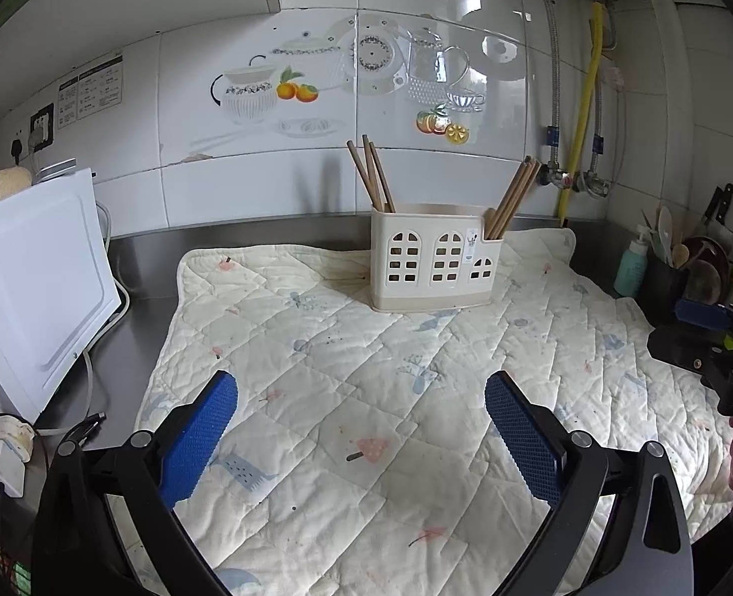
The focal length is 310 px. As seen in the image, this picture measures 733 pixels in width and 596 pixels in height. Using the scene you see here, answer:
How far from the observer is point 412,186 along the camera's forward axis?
0.499 meters

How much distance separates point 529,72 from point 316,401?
66.4cm

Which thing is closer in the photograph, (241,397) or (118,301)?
(241,397)

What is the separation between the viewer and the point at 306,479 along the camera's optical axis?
0.211 m

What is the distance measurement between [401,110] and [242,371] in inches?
17.59

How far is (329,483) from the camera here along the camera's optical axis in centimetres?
20.9

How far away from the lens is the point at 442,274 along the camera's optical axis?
42.2 cm

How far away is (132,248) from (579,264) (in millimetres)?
962

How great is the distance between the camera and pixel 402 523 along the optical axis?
18.1 centimetres

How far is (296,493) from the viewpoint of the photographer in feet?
0.655

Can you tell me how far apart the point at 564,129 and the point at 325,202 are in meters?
0.529

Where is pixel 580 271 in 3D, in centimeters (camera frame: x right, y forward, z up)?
(51.0, 60.4, 5.7)

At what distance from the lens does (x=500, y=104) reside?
1.465 feet

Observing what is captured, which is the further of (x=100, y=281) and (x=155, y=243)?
(x=155, y=243)

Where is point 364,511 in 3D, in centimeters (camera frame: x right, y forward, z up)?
(-0.1, 19.0, -15.9)

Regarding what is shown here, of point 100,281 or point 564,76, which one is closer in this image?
point 100,281

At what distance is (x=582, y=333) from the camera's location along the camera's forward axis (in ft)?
1.255

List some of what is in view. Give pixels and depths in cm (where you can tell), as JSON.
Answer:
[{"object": "white appliance", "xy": [33, 288]}, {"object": "quilted mat", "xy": [383, 388], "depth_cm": 30.8}, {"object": "plug", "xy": [3, 463]}, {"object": "cream utensil holder", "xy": [433, 263], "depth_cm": 41.1}]
